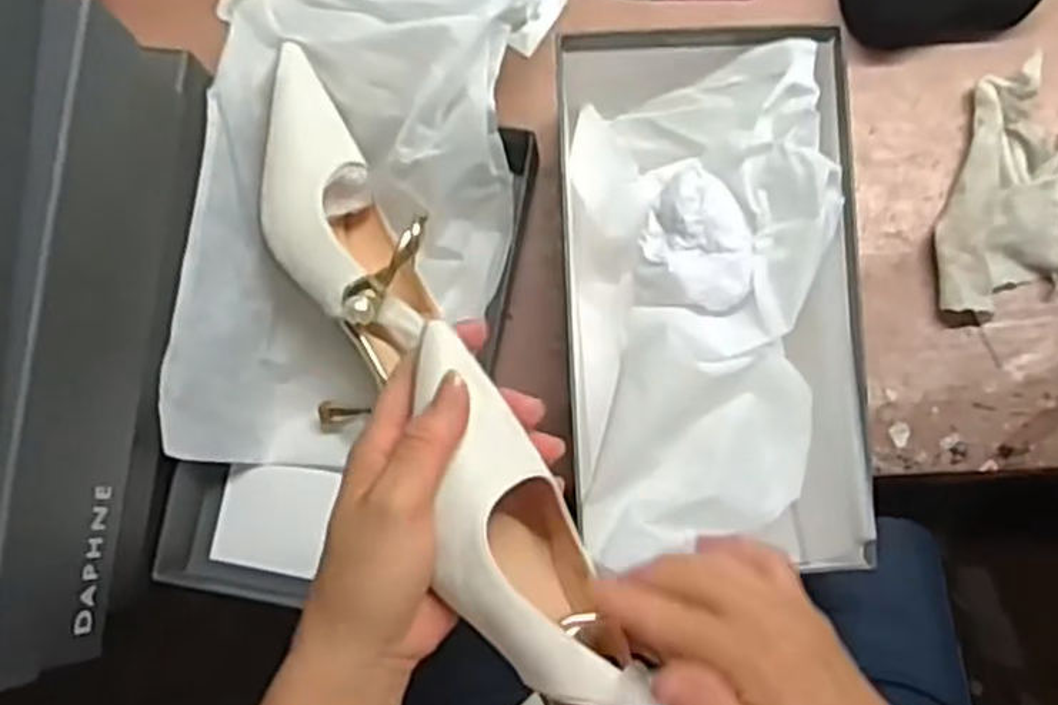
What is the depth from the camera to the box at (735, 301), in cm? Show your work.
Edges: (704, 33), (725, 535)
Physical size across the line of sight ≈ 28.1 cm
Apparent size = √((725 - 704)² + (535 - 33)²) = 502 px
Focal length ≈ 940 px
Distance from the camera = focal length × physical size / apparent size = 940 × 28.1 / 502 = 52.6 cm
